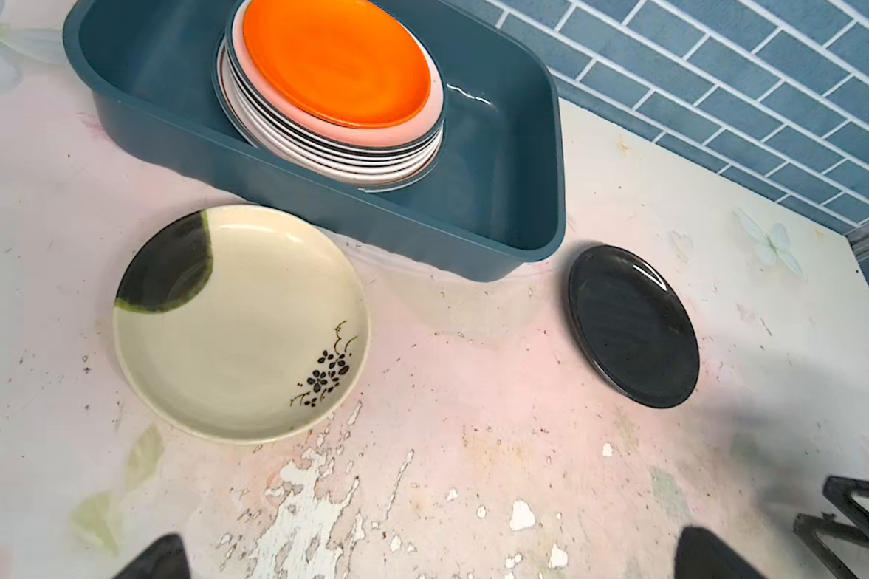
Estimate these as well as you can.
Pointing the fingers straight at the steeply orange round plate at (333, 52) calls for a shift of 0.072 metres left and 0.052 metres up.
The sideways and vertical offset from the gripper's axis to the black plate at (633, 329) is 0.197 metres right and 0.173 metres down.
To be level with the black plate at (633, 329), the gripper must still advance 0.327 metres.
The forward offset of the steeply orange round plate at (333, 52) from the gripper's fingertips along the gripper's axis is 0.362 metres.
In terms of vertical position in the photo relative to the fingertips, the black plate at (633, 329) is further up.
